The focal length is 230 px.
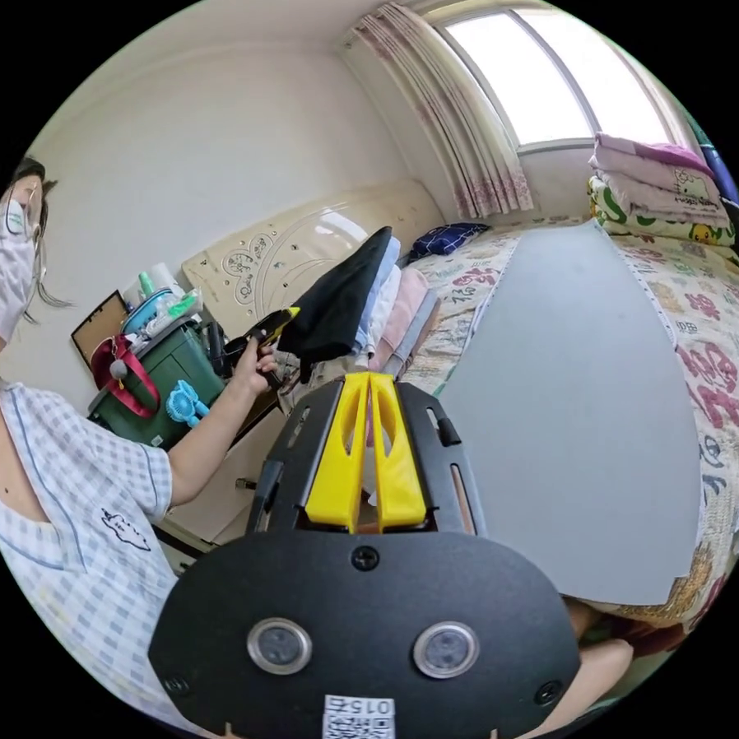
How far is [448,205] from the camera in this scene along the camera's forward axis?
186.2 cm

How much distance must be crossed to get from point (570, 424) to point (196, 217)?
5.592ft

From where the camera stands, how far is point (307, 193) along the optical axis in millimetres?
1288

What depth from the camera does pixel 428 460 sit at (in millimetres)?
72

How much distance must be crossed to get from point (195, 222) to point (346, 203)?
3.332 feet

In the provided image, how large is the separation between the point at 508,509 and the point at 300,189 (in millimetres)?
1839

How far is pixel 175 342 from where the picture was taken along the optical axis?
712 millimetres

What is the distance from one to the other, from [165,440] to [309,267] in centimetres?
115.2

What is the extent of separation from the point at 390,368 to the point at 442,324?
272mm

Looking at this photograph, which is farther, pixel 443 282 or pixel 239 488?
pixel 443 282

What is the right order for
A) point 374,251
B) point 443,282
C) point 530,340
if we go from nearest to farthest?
point 530,340
point 374,251
point 443,282

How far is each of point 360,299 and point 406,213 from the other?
5.849ft

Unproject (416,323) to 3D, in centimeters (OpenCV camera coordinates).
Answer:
(13.4, -13.3, 64.6)

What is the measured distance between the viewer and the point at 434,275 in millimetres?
1095

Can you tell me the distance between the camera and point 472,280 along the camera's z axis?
0.876 metres

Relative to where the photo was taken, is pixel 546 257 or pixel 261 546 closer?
pixel 261 546

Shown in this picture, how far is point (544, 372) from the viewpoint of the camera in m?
0.346

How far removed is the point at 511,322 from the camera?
508mm

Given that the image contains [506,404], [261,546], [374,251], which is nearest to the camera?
[261,546]

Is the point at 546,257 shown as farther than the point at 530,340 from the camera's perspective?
Yes

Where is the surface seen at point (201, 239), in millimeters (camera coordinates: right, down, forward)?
(-917, -720, 961)

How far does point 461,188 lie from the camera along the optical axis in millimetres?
1597

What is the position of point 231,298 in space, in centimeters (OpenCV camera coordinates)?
(-71.9, -37.8, 106.0)
